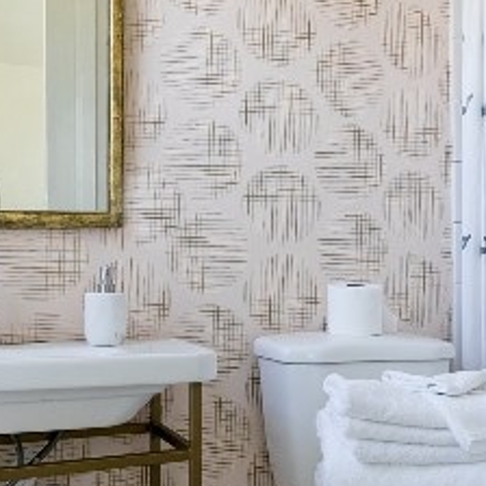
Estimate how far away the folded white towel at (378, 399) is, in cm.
167.6
